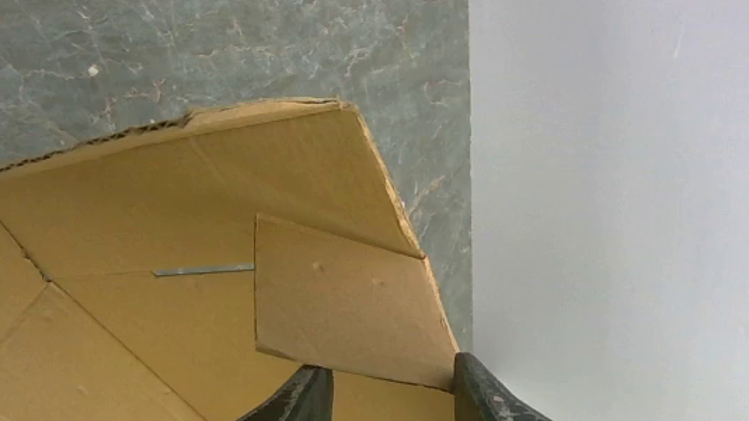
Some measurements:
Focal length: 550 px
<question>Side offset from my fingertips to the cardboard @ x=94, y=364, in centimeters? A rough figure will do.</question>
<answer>Left 15 centimeters</answer>
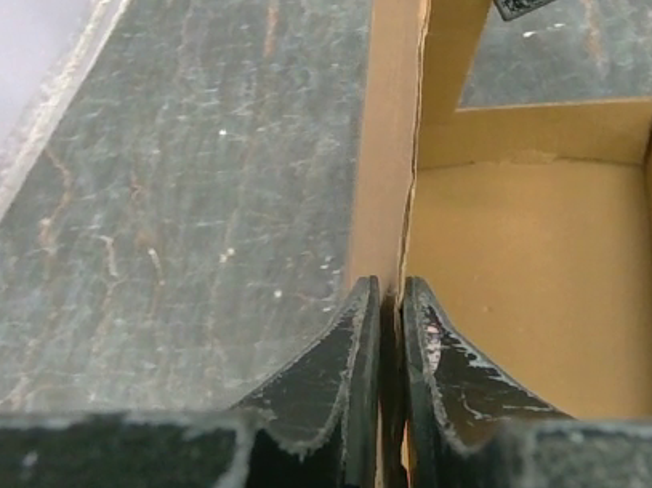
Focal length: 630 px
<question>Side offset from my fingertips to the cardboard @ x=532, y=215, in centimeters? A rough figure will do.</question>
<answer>Right 10 centimeters</answer>
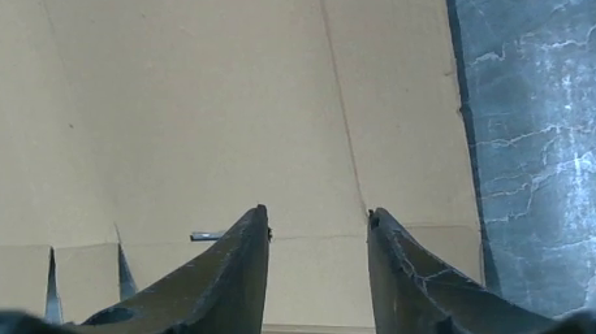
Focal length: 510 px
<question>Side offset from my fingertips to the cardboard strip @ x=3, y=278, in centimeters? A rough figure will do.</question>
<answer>Left 25 centimeters</answer>
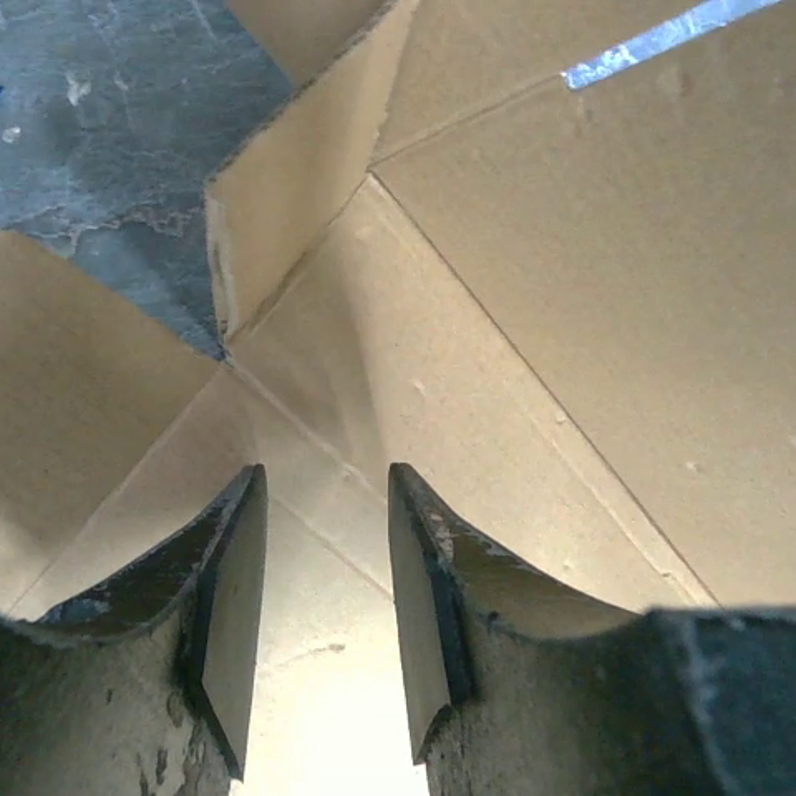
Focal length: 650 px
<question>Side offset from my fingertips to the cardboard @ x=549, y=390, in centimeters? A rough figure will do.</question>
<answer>Right 6 centimeters</answer>
